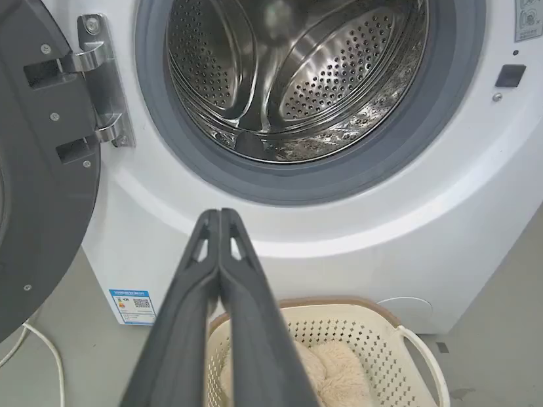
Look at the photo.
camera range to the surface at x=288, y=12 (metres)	0.609
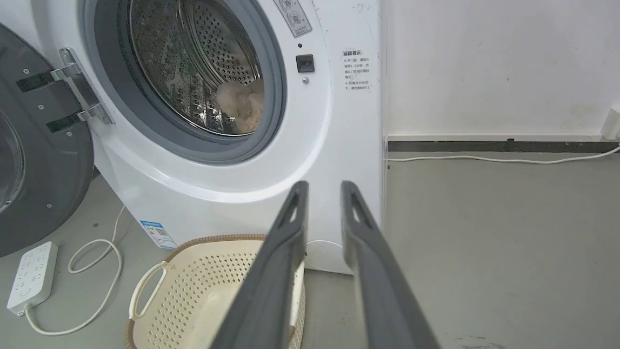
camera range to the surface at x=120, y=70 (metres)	0.466
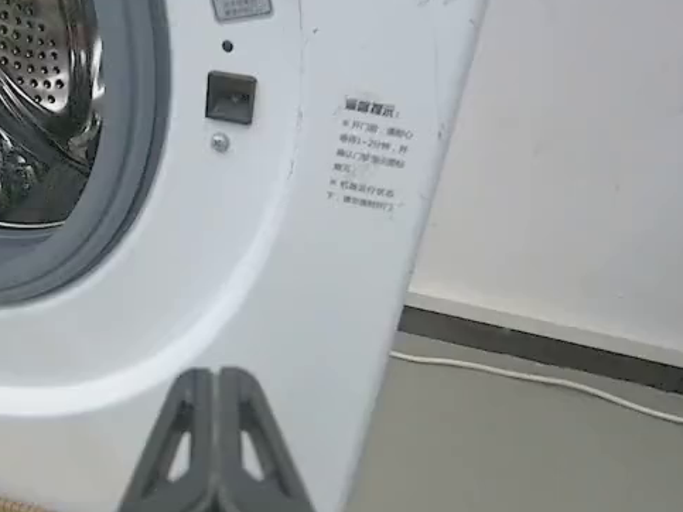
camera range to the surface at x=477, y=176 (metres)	0.877
